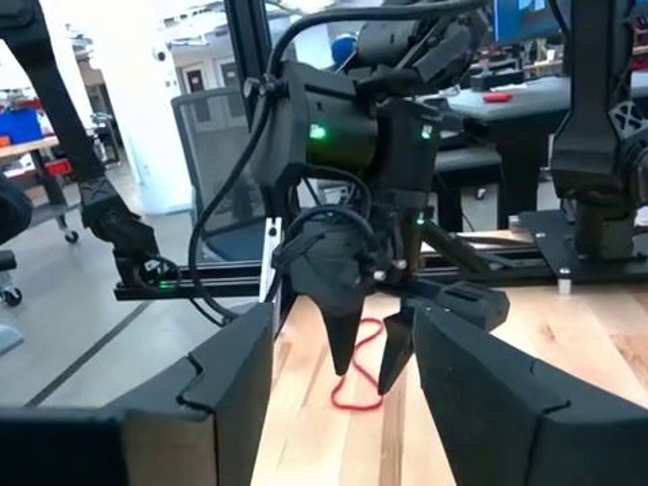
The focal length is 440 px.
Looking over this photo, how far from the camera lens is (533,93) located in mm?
937

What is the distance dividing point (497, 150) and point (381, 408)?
0.66m

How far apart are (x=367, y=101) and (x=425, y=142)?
5.0cm

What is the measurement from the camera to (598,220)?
47.6cm

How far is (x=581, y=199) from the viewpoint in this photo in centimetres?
47.9

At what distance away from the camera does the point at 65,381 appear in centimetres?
195.1

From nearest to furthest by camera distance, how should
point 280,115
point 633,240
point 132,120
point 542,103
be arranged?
1. point 280,115
2. point 633,240
3. point 542,103
4. point 132,120

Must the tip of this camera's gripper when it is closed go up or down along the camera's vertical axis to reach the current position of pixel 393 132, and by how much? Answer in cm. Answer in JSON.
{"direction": "up", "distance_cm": 9.2}

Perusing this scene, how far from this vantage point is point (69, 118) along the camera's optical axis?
57.1cm

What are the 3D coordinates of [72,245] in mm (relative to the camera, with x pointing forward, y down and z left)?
(3929, 19, 2326)

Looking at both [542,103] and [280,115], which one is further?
[542,103]

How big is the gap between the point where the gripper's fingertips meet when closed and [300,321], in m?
0.41

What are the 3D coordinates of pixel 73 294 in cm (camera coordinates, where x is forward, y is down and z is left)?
(287.8, 35.2, 169.6)

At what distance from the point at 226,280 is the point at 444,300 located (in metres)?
0.39

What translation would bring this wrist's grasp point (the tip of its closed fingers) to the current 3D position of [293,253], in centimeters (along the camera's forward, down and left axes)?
(17.1, -1.2, 2.5)

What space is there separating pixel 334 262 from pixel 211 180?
5.681ft

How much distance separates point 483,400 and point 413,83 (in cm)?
23.0

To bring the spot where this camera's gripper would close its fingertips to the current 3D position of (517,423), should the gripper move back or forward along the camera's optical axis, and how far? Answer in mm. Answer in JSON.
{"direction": "back", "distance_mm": 46}

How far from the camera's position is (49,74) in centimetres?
54.9

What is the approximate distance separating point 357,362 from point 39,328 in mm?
2690

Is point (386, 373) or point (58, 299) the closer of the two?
point (386, 373)

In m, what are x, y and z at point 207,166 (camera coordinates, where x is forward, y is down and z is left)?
(1.884, -0.331, 0.508)

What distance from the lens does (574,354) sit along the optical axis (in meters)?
0.39

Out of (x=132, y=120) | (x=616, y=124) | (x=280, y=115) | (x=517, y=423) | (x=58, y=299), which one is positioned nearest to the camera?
(x=517, y=423)

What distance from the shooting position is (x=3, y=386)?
1978 millimetres

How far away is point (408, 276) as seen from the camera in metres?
0.31

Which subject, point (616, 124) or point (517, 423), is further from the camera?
point (616, 124)
